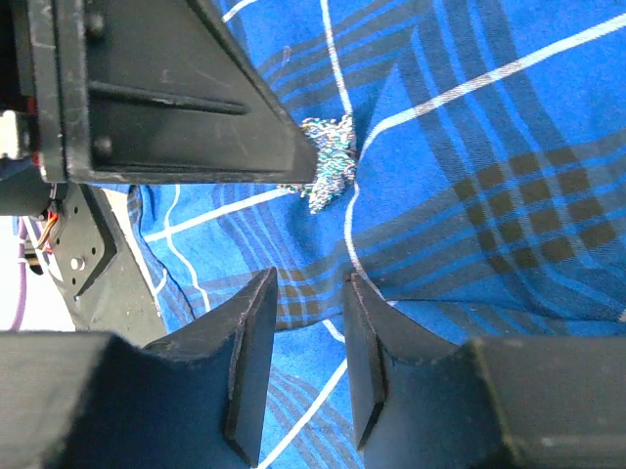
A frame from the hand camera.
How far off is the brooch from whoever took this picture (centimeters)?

15.4 cm.

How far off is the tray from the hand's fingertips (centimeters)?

I'd need a view that shows the tray, and this one doesn't.

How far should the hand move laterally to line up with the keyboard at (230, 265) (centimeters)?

This photo doesn't show any keyboard.

